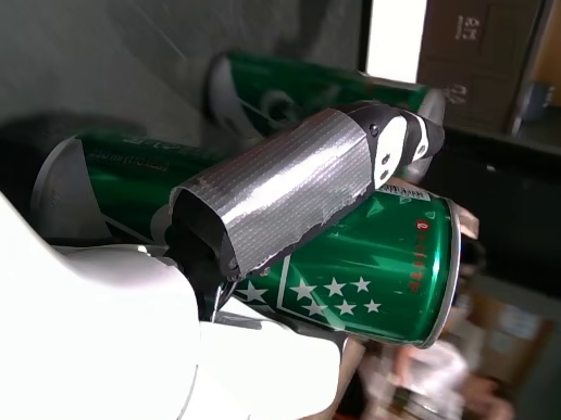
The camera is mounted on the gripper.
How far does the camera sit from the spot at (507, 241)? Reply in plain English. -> It's 3.11m away.
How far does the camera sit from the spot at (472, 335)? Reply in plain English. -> It's 4.02m away.
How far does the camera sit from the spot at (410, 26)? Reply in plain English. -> It's 0.57m away.
